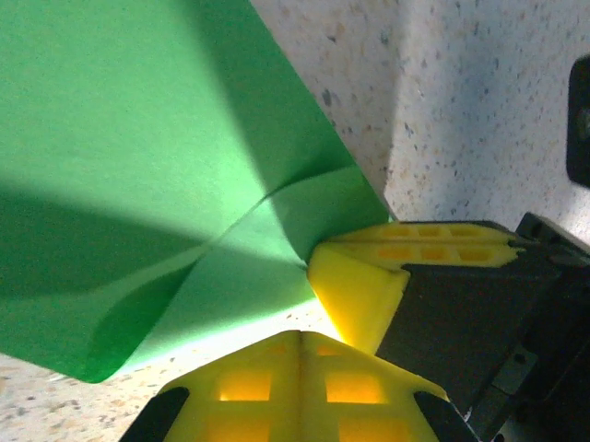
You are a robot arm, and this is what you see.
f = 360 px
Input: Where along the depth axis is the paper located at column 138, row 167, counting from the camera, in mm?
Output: 86 millimeters.
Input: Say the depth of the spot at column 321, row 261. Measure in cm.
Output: 12.3 centimeters.
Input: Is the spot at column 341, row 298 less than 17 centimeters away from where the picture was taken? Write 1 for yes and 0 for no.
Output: 1
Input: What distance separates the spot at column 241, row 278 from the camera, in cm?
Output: 11.7 centimeters.
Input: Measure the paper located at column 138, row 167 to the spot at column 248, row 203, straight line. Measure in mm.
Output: 33 millimeters.
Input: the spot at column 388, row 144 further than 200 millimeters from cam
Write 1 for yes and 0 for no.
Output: 0
